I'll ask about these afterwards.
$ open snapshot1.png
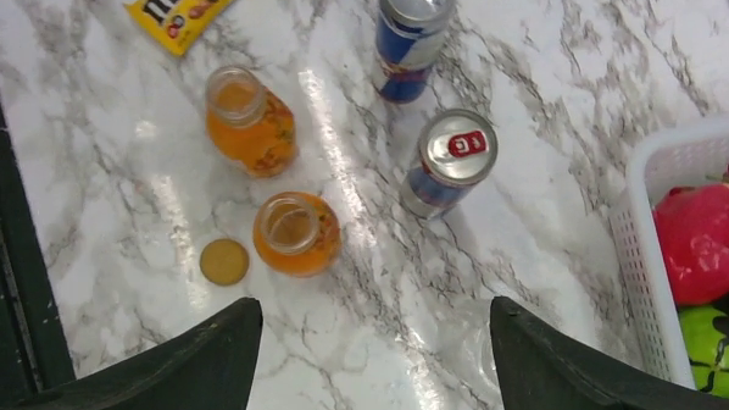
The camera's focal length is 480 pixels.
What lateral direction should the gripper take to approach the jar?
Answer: left
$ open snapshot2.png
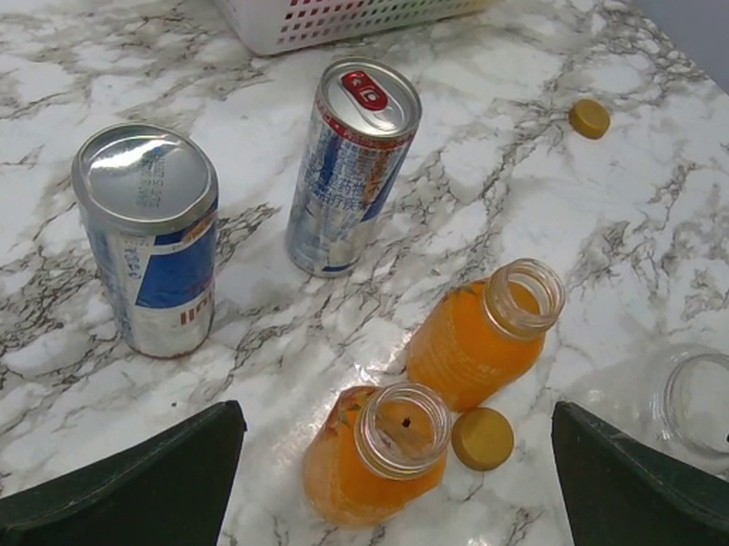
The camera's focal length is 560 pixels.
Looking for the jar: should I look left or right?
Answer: right
